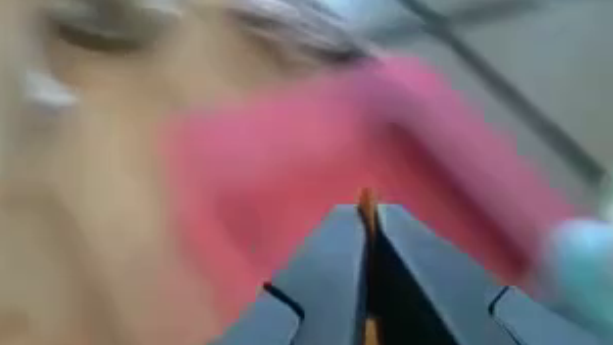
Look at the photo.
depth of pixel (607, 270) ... 0.24 metres.
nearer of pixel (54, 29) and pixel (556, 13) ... Pixel (54, 29).
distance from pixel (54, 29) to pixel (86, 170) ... 0.15 metres.
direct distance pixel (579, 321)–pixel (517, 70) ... 1.91 metres.
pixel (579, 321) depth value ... 0.25 metres.
